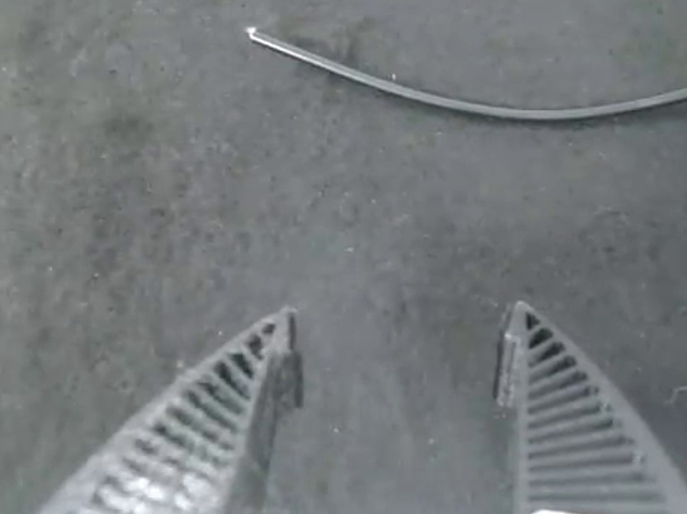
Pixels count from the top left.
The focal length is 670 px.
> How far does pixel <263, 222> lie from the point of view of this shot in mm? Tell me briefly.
About 179 millimetres from the camera.
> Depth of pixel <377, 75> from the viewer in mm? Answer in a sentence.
It's 185 millimetres away.
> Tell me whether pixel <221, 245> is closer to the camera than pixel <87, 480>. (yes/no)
no
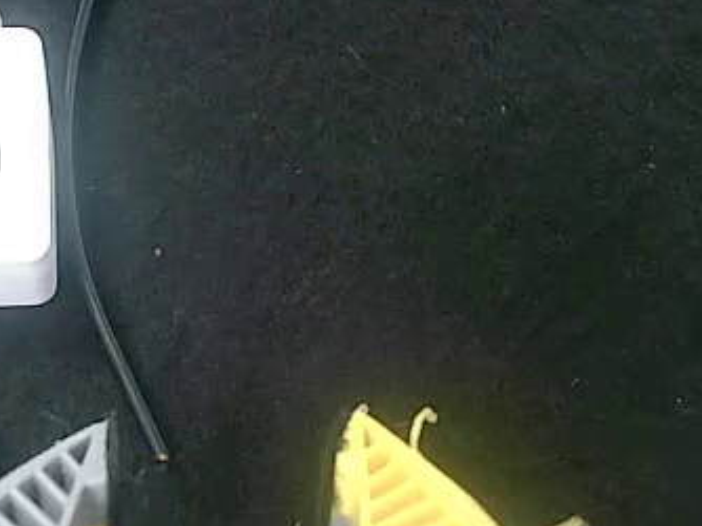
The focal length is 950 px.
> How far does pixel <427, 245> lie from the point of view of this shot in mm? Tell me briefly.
About 196 millimetres from the camera.
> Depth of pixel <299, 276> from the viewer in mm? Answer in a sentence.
It's 188 millimetres away.
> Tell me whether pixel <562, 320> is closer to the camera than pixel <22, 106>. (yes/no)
no
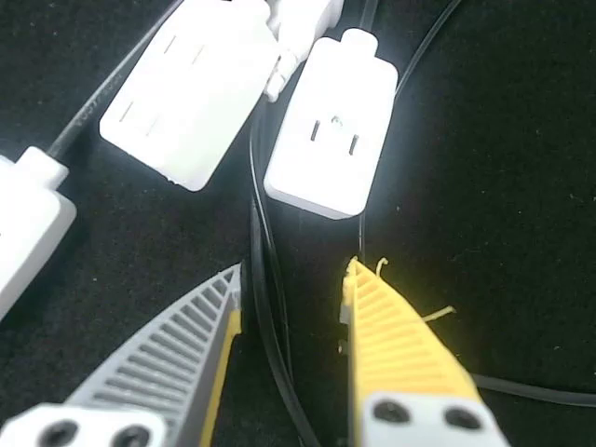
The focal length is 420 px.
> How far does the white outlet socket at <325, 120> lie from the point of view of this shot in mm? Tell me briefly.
About 126 millimetres from the camera.
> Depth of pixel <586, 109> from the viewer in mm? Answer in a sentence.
It's 164 millimetres away.
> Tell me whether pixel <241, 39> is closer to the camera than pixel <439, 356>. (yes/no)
no
